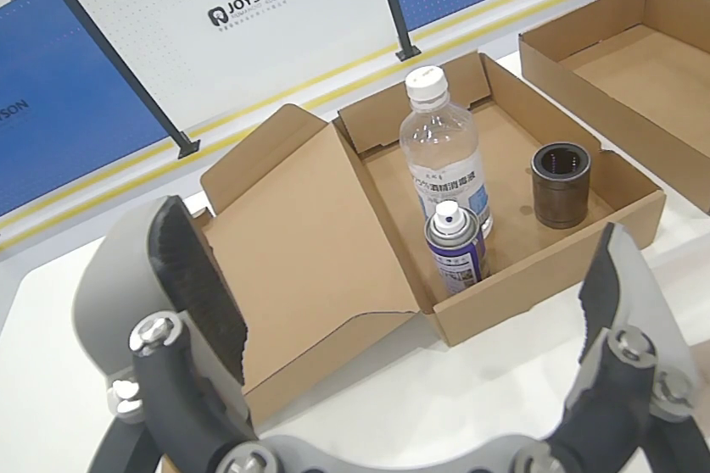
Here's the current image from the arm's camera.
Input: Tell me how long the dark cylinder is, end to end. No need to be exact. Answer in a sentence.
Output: I'd say 8cm.
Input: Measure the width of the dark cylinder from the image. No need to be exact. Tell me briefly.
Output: About 5cm.
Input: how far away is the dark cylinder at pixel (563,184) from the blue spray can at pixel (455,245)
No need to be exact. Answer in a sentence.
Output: My estimate is 12cm.
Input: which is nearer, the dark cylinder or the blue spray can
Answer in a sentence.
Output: The blue spray can is closer.
